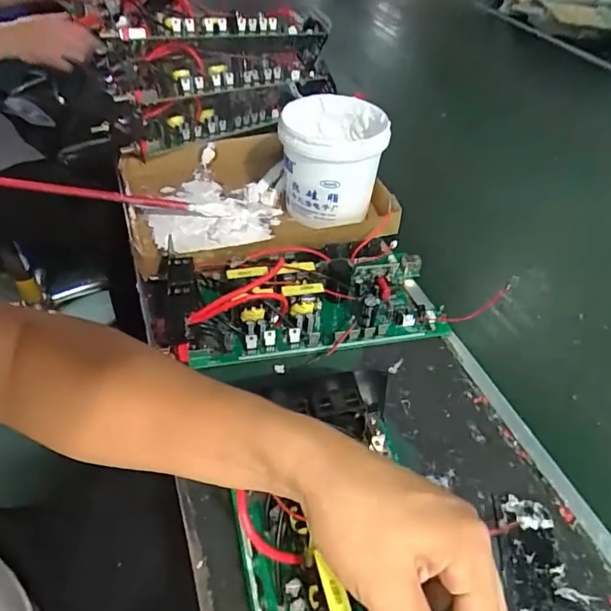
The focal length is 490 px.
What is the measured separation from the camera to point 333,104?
58.1cm

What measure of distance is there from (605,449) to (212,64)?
0.694 m

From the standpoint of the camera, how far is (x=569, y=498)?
37.6 cm

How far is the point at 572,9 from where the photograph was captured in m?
1.167

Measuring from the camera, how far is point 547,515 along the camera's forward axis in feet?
1.187

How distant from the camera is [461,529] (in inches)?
8.63

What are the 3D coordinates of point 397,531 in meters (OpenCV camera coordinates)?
(0.041, 0.100, 0.215)

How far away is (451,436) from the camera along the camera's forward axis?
0.409m

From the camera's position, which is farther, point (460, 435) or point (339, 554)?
point (460, 435)

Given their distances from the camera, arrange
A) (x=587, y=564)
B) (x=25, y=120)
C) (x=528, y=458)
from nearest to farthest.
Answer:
(x=587, y=564) → (x=528, y=458) → (x=25, y=120)

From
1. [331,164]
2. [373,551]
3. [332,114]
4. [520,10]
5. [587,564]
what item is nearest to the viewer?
[373,551]

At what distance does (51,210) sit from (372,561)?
3.372 feet

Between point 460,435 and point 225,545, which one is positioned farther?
point 460,435

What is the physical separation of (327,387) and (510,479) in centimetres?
16.4

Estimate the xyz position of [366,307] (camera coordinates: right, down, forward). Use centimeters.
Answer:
(5.8, 0.1, 46.5)

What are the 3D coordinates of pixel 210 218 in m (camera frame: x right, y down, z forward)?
(-0.118, -0.107, 0.600)

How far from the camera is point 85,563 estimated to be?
497 mm

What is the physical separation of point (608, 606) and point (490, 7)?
167.9 centimetres

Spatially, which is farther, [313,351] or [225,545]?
[313,351]

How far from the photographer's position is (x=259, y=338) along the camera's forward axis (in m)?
0.456

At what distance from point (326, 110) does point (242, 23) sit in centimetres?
18.5

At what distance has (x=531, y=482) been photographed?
38.5 centimetres

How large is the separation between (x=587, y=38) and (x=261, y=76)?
94.9 centimetres
